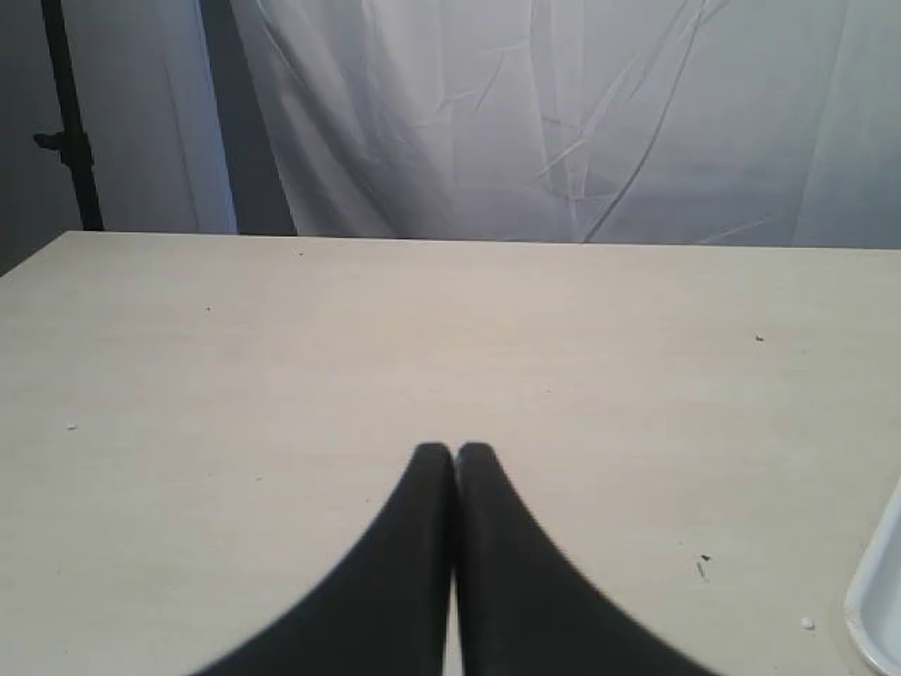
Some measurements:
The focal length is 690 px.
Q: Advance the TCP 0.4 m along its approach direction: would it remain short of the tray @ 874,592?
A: no
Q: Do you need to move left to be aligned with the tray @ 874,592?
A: no
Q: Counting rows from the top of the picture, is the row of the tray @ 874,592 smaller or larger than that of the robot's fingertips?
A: larger
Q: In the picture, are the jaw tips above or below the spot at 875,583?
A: above
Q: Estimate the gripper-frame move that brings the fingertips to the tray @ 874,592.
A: right 0.192 m, down 0.161 m, forward 0.151 m
